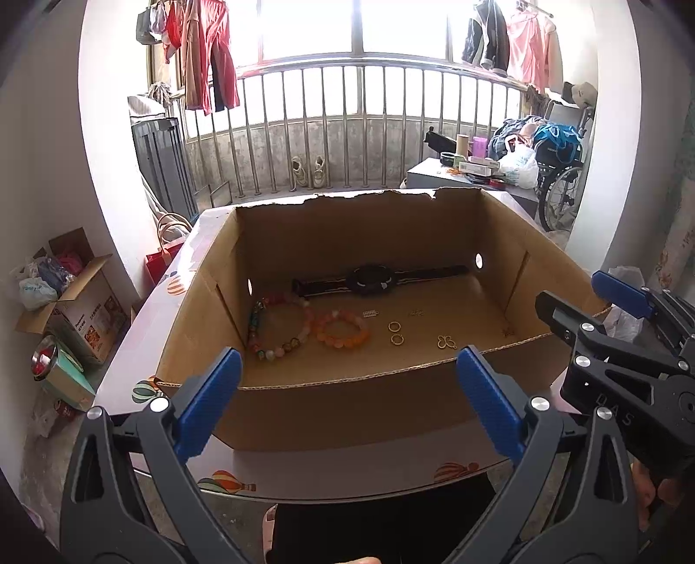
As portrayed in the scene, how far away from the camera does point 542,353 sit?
0.446 feet

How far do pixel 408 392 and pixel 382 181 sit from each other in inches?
82.95

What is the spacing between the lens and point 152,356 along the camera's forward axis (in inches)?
9.48

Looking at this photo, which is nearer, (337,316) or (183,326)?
(183,326)

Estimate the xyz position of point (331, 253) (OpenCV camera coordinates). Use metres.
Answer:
(-0.021, -0.028, 0.317)

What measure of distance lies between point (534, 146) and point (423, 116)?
3.004 feet

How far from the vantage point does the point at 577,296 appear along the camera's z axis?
0.521 feet

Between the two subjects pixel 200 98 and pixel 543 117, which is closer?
pixel 200 98

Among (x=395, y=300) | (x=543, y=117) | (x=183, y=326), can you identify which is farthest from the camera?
(x=543, y=117)

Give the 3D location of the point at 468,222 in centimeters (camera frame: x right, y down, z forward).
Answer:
(15.4, -6.9, 31.5)

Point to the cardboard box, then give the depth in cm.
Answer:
[348,404], 12.8 cm

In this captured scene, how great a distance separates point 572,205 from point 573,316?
173.4cm

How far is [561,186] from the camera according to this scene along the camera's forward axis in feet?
3.915

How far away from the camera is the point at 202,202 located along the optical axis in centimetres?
163.3

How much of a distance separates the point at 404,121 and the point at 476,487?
82.78 inches

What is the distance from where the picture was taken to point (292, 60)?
1.499 metres

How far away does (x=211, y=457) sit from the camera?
0.532 feet

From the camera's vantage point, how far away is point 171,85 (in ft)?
4.560
